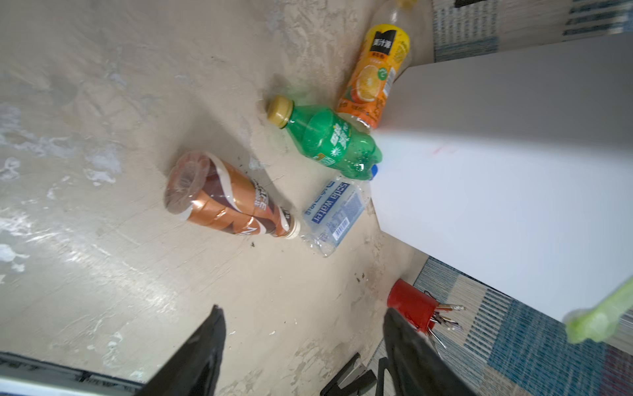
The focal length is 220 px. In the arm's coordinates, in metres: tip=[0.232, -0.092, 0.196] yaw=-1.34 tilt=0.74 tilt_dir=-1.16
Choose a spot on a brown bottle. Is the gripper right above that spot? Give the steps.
Brown bottle: pixel (226, 199)
Spot straight below the gripper: (200, 218)
Gap right in the image ~ 0.021 m
Gap up in the image ~ 0.011 m
Image right, in the arm's axes = (cos(yaw), sin(yaw)) = (cos(-1.34), sin(-1.34)) = (0.229, -0.973)
Image up, in the arm's axes = (-sin(yaw), cos(yaw)) = (0.973, 0.229)
Move = gap right * image right + gap up * image up = 0.021 * (0.229, -0.973) + 0.011 * (0.973, 0.229) = (0.016, -0.018) m
Target = tip + move = (0.232, -0.092) + (0.016, -0.018) = (0.248, -0.110) m
Length of the move = sqrt(0.016**2 + (-0.018)**2) = 0.024 m
Lined up (within 0.02 m)? 0.024 >= 0.02, so no
